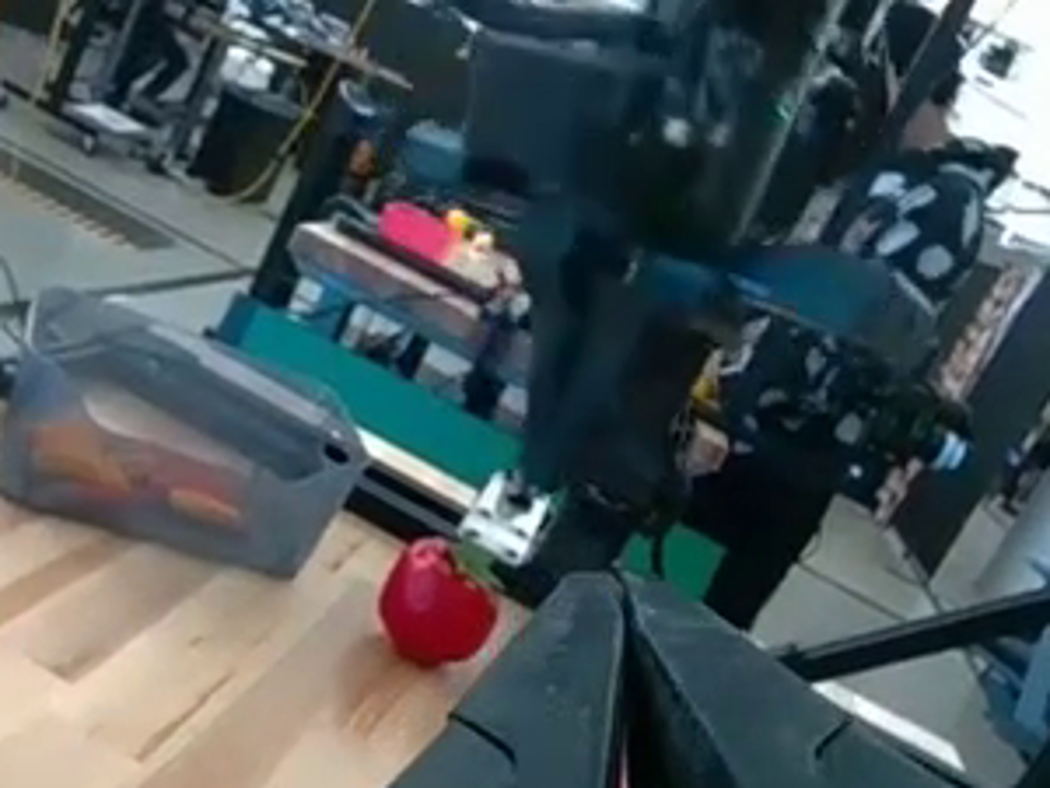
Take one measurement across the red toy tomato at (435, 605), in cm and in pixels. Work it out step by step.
Physical size ~ 6.4 cm
Edge pixels: (394, 647), (476, 565)
Size in pixels = sqrt((476 - 394)**2 + (647 - 565)**2) = 116 px
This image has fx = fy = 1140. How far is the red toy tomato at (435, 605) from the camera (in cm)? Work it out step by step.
Distance from the camera = focal length * physical size / size in pixels = 1140 * 6.4 / 116 = 62.9 cm
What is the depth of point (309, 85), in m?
5.195
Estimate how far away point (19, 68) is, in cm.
503.3
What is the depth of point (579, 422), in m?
0.356
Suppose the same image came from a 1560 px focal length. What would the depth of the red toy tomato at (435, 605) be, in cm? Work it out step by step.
Distance from the camera = focal length * physical size / size in pixels = 1560 * 6.4 / 116 = 86.1 cm
